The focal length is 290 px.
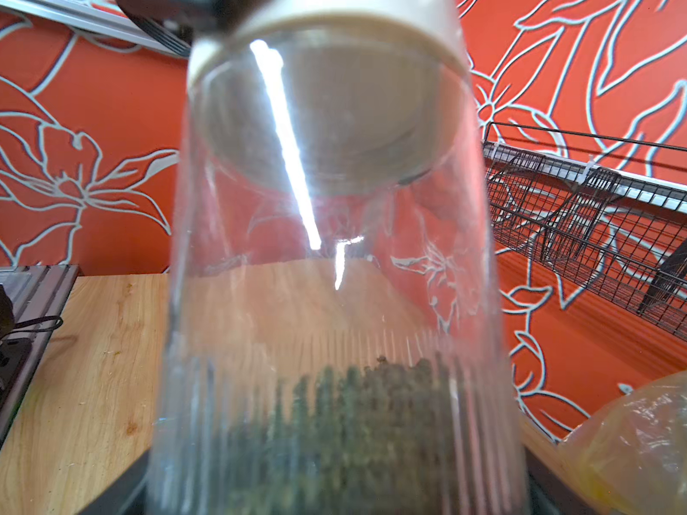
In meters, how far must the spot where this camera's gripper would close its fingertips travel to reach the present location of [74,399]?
0.45

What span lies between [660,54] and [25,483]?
88.7 centimetres

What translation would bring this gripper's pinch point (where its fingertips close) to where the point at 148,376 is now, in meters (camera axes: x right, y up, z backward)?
(-0.282, -0.112, -0.319)

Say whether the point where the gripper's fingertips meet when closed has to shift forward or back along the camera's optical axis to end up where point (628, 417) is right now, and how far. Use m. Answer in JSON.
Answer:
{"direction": "forward", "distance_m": 0.088}

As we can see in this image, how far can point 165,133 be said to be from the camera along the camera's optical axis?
56.1cm

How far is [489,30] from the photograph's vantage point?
1.960 ft

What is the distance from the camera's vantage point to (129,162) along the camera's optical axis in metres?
0.55

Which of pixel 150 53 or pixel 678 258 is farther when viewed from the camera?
pixel 150 53

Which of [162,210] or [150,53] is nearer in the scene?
[150,53]

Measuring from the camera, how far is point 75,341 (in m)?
0.43

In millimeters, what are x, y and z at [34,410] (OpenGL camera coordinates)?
(-371, -172, -341)

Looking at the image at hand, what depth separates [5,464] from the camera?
0.29 meters

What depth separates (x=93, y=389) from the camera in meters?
0.38

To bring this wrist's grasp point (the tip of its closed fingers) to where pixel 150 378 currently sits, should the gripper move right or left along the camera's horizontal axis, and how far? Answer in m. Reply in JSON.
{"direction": "left", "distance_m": 0.277}

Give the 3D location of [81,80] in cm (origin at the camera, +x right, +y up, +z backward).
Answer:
(-44.5, 28.0, -47.2)

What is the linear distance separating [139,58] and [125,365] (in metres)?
0.48

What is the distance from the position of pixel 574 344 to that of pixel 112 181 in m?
0.89

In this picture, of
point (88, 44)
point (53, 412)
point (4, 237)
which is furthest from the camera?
point (4, 237)

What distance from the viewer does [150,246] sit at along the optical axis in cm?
63.9

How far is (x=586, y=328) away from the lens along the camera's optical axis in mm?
479

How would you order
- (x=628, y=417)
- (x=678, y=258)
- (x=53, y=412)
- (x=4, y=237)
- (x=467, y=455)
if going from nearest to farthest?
1. (x=467, y=455)
2. (x=628, y=417)
3. (x=53, y=412)
4. (x=678, y=258)
5. (x=4, y=237)

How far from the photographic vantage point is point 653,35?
39.8cm

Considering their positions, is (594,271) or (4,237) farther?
(4,237)

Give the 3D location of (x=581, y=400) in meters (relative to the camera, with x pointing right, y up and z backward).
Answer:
(0.391, -0.219, -0.487)

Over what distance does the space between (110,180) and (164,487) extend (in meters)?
0.66

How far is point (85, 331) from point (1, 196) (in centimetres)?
28.1

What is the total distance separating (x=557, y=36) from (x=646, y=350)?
48.6 cm
